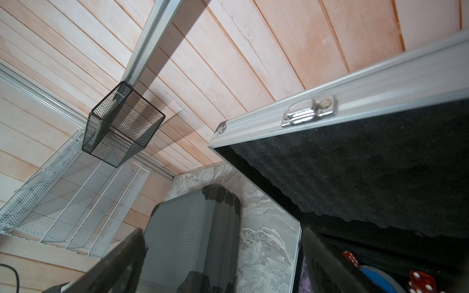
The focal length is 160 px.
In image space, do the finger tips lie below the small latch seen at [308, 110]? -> yes
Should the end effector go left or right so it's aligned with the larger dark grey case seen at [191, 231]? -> left
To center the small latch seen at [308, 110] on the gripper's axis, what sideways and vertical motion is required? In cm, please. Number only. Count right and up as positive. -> +5.9, +5.6
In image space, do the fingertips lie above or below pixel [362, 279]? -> above
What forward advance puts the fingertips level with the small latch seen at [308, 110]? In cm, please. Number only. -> 5.3
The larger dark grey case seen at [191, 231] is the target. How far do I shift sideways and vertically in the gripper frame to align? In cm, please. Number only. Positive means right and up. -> -7.4, -22.6
